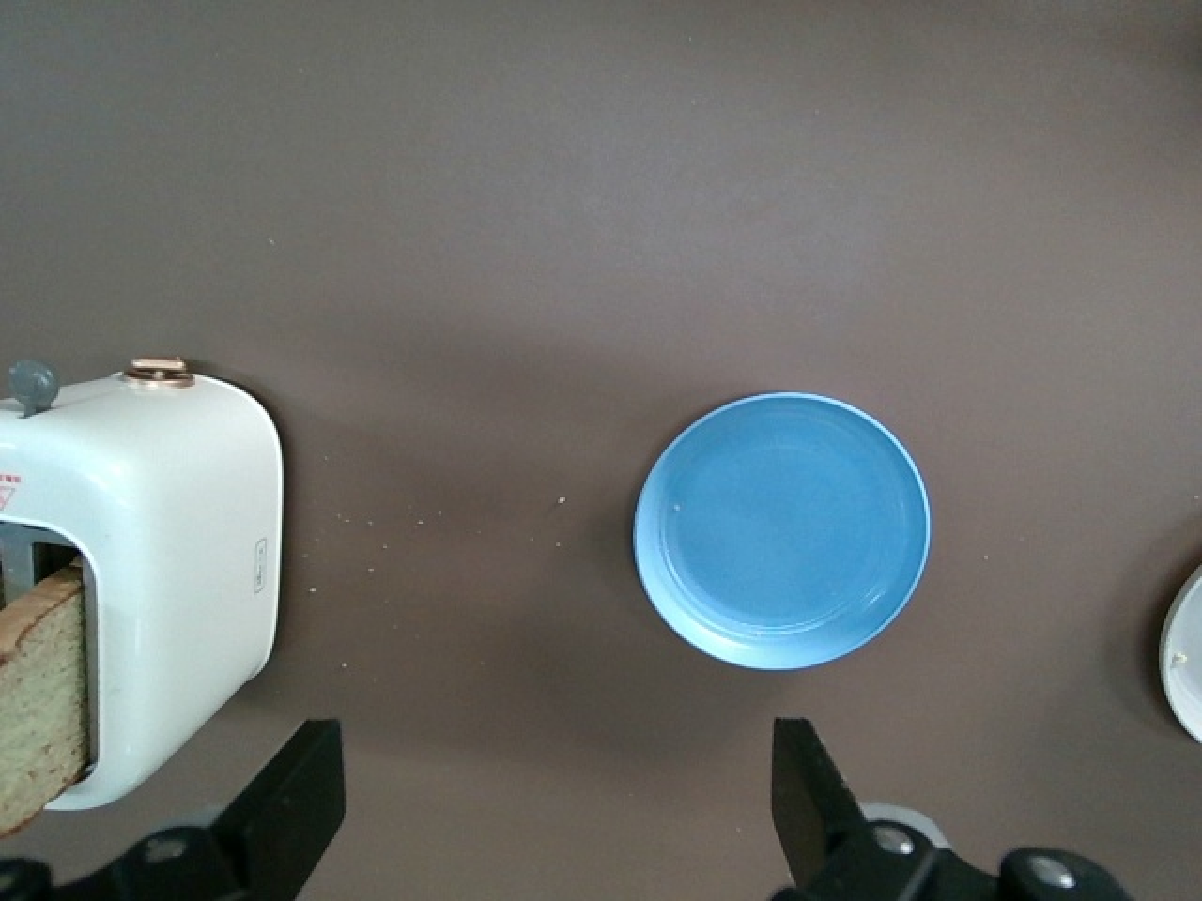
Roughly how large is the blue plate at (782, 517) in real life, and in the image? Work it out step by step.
Physical size: about 19.6 cm
Edges: (635, 531), (928, 531)
Apparent size = 928 - 635 = 293 px
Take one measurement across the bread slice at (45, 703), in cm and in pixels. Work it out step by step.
Physical size: about 11.5 cm
Edges: (45, 580), (45, 806)
Apparent size = 806 - 580 = 226 px
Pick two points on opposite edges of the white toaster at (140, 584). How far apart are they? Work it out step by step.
Physical size: about 24.7 cm
Edges: (140, 361), (140, 781)
Apparent size = 781 - 361 = 420 px
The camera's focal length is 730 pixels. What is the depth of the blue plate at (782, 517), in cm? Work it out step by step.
Distance = focal length * physical size / apparent size = 730 * 19.6 / 293 = 48.8 cm
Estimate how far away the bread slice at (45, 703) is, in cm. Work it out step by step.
Distance = focal length * physical size / apparent size = 730 * 11.5 / 226 = 37.1 cm
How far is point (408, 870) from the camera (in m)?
0.60
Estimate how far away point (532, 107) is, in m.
0.45
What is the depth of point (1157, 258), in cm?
46.2
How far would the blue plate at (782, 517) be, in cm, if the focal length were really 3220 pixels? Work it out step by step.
Distance = focal length * physical size / apparent size = 3220 * 19.6 / 293 = 215.4 cm
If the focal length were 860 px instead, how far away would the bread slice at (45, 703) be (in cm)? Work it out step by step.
Distance = focal length * physical size / apparent size = 860 * 11.5 / 226 = 43.8 cm
